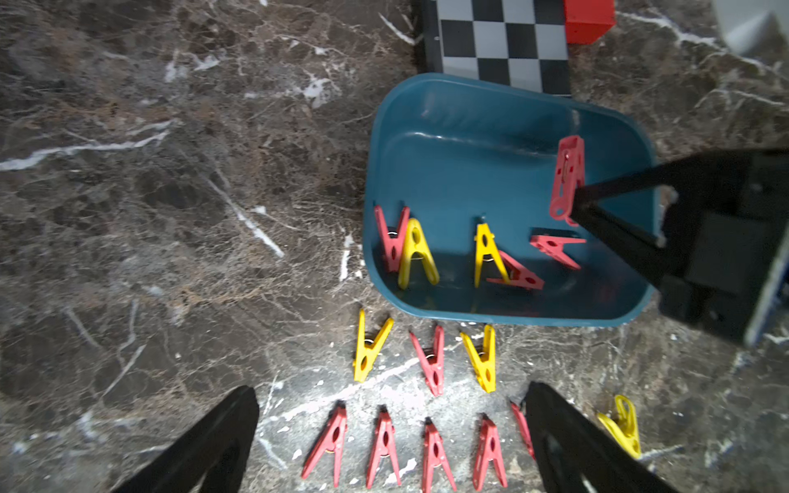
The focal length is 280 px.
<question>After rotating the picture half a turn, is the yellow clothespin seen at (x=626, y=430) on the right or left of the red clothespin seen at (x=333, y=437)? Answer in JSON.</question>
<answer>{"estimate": "left"}</answer>
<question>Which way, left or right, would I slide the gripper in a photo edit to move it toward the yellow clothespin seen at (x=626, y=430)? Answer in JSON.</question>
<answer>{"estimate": "right"}</answer>
